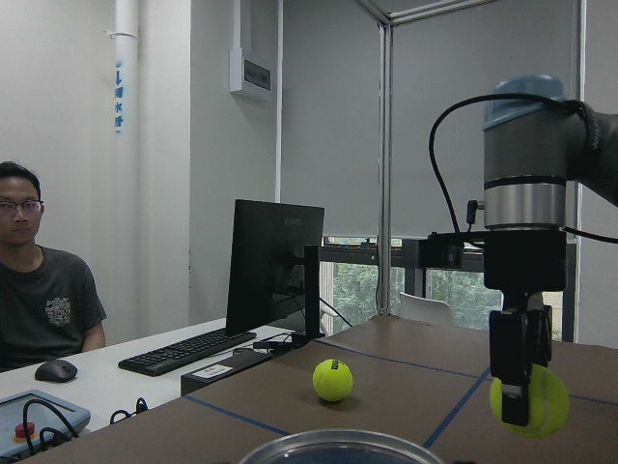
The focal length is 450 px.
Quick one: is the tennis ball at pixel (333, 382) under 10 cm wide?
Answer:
Yes.
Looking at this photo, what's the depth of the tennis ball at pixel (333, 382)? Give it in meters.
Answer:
About 0.733 m.
